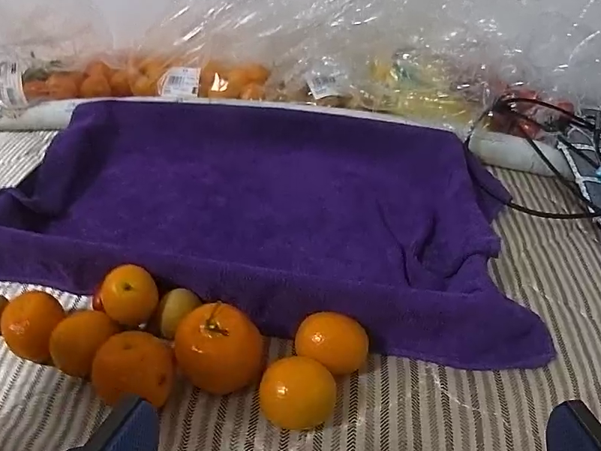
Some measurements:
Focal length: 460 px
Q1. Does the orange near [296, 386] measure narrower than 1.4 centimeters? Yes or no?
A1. No.

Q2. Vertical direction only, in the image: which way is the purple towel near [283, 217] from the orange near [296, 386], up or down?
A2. up

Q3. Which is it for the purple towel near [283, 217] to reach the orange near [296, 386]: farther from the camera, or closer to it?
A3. closer

